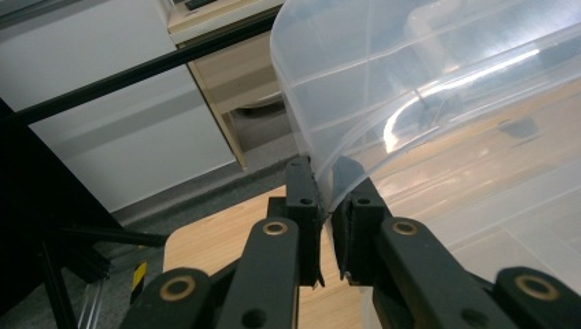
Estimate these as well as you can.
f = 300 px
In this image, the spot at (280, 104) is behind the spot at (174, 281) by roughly 192 centimetres.
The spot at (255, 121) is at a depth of 191 centimetres.
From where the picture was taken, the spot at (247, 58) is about 128 centimetres away.
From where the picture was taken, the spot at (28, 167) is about 100 centimetres away.
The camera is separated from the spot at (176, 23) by 115 centimetres.
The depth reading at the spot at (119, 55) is 113 centimetres.
